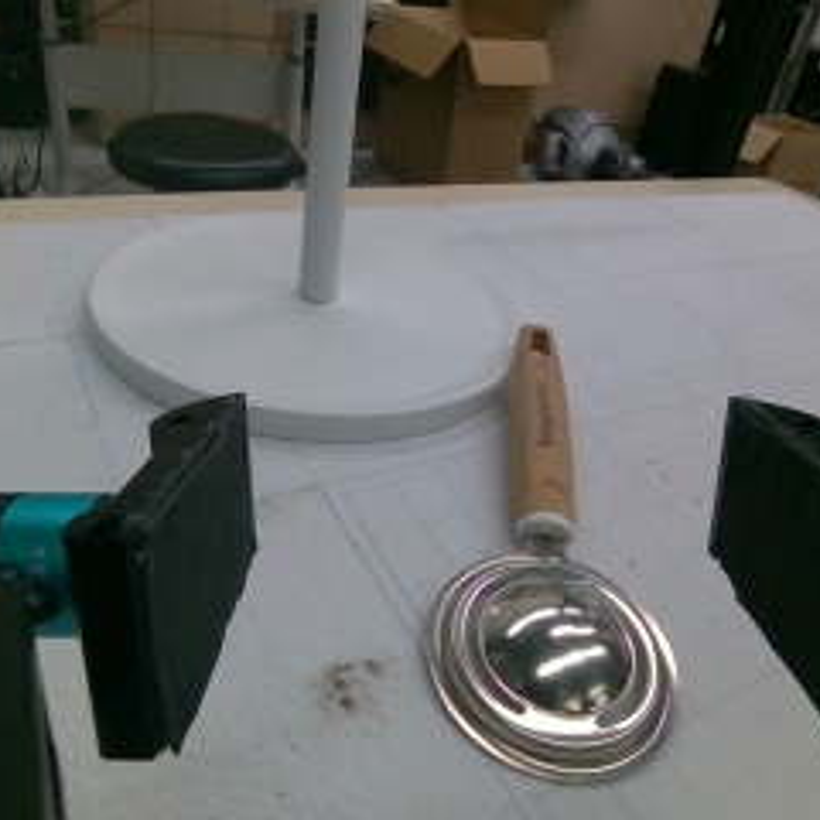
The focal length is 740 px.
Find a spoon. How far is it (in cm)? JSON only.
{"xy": [551, 661], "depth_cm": 21.8}
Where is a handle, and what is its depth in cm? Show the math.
Location: (538, 380)
Opposite edges: (515, 439), (570, 438)
Apparent size = √((570 − 515)² + (439 − 438)²) = 55 px
True size ≈ 2.1 cm
Depth = focal length × true size ÷ apparent size = 740 × 2.1 ÷ 55 = 28.3 cm
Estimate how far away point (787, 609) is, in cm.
8.8
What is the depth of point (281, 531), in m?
0.247
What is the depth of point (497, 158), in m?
2.420
